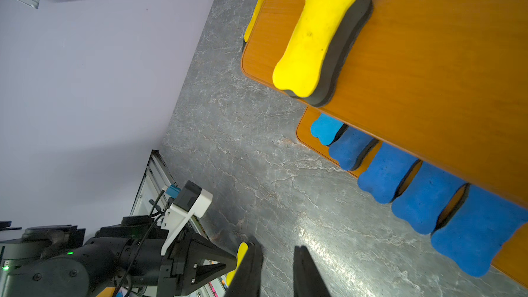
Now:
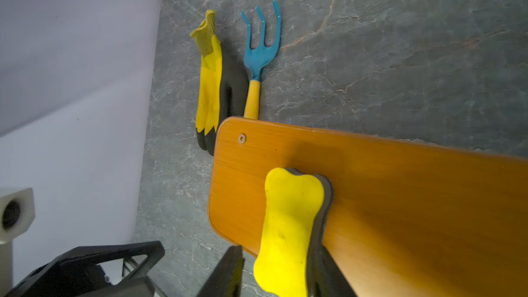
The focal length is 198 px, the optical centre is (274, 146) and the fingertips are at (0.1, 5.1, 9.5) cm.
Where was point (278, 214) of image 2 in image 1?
[312, 15]
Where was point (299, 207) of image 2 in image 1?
[335, 1]
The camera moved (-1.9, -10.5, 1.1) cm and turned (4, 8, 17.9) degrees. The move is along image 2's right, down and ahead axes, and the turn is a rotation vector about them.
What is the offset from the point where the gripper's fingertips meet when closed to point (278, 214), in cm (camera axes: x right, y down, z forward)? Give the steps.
In image 1: (312, 15)
Lens distortion: small
Corrected for the turn = (312, 15) rotated by (-4, -8, -17.9) degrees = (245, 33)
Shift in y = 33 - 214 = -181 px
Pixels from centre = 33 - 146 = -113 px
Depth = (focal length * move down - pixels from centre * move ahead) / shift = (198 * (-10.5) - (-113) * 1.1) / (-181) = (-2079 - (-124.3)) / (-181) = -1954.7 / (-181) = 10.8 cm
Right of the camera: about 0.2 cm
Down from the camera: about 3.5 cm
Offset = (right, down, depth) - fingertips = (0.2, 3.5, 10.8) - (0.1, 5.1, 9.5) = (0.1, -1.6, 1.3) cm
If I closed now, would that point be between the fingertips? no
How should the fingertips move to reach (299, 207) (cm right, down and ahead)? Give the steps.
In image 1: (335, 1)
Lens distortion: small
Corrected for the turn = (335, 1) rotated by (-4, -8, -17.9) degrees = (262, 17)
Shift in y = 17 - 207 = -190 px
Pixels from centre = 17 - 146 = -129 px
Depth = (focal length * move down - pixels from centre * move ahead) / shift = (198 * (-10.5) - (-129) * 1.1) / (-190) = (-2079 - (-141.9)) / (-190) = -1937.1 / (-190) = 10.2 cm
Right of the camera: about 1.3 cm
Down from the camera: about 2.9 cm
Offset = (right, down, depth) - fingertips = (1.3, 2.9, 10.2) - (0.1, 5.1, 9.5) = (1.2, -2.2, 0.7) cm
If I closed now, would that point be between the fingertips? no
